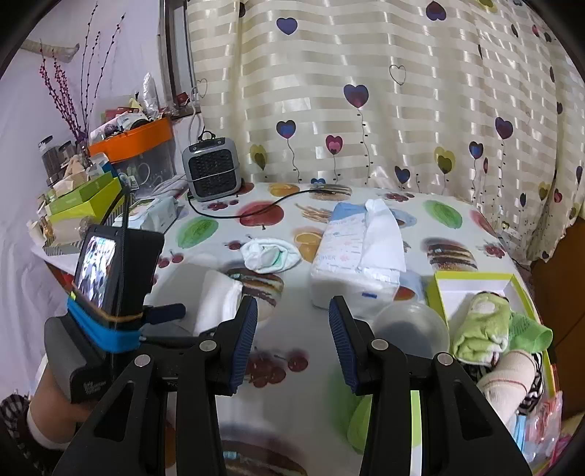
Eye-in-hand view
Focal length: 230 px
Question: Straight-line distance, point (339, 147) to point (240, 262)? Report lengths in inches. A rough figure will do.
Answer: 15 inches

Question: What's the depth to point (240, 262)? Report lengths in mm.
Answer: 313 millimetres

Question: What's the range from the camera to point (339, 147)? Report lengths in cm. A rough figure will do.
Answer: 51 centimetres

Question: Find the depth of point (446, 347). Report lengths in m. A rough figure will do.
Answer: 0.13 metres

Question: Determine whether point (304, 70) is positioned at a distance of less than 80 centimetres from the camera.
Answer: yes

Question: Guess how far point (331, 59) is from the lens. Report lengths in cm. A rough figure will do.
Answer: 39 centimetres

